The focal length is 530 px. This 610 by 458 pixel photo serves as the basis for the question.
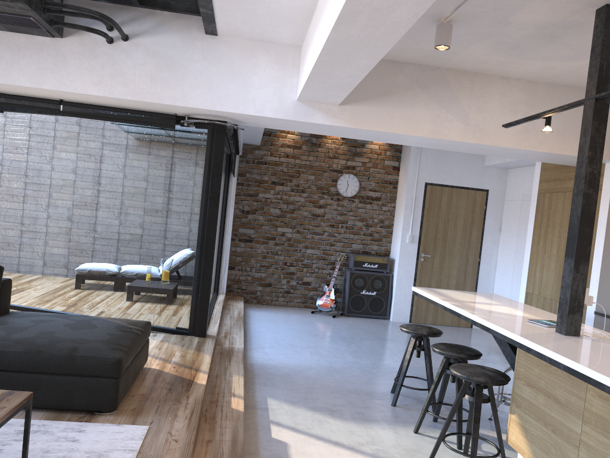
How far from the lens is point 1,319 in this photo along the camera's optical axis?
3487 mm

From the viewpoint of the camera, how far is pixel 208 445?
3010 mm

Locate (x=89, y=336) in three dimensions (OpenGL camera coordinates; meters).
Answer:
(-1.33, -0.61, -3.26)

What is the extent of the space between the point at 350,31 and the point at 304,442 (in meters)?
2.49

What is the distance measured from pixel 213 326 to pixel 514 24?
3881 millimetres

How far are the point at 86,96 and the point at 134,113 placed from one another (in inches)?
17.9

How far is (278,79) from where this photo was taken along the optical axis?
4.47 m

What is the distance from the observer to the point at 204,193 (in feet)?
16.4

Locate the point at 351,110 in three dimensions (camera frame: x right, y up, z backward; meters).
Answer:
(0.40, 1.10, -4.56)

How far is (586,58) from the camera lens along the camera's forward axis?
4.01m

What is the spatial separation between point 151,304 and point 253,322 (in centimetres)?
197

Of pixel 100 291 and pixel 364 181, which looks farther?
pixel 364 181

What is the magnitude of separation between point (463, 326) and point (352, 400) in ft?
14.0

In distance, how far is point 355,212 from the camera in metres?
8.27

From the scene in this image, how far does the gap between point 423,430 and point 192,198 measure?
289 centimetres

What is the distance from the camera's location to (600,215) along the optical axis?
16.6ft

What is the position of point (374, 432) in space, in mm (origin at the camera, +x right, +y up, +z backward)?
(490, -1367, -3696)

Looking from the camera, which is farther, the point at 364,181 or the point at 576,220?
the point at 364,181

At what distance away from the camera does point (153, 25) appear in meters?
4.33

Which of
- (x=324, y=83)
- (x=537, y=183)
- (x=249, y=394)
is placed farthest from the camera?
(x=537, y=183)

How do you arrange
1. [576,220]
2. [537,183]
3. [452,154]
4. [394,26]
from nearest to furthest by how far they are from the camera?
[394,26] → [576,220] → [537,183] → [452,154]

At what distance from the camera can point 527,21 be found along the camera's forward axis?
3.45 meters
